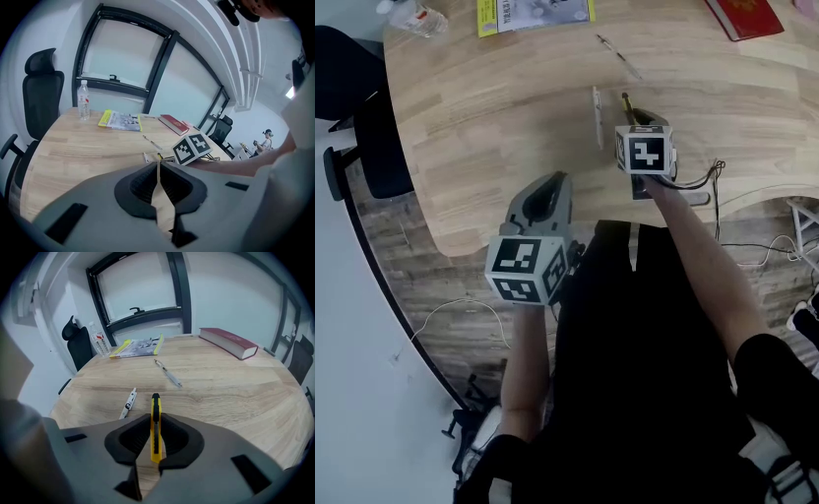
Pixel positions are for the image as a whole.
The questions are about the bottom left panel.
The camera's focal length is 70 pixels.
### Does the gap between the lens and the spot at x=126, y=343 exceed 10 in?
Yep

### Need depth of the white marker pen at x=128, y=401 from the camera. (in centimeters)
Roughly 14.6 cm.

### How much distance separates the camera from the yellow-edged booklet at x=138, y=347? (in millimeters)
Somewhere near 350 mm.

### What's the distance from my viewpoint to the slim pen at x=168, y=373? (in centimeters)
19.3 cm, roughly.

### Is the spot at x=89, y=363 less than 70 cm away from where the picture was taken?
Yep

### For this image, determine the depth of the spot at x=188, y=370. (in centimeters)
Somewhere near 19.2 cm.

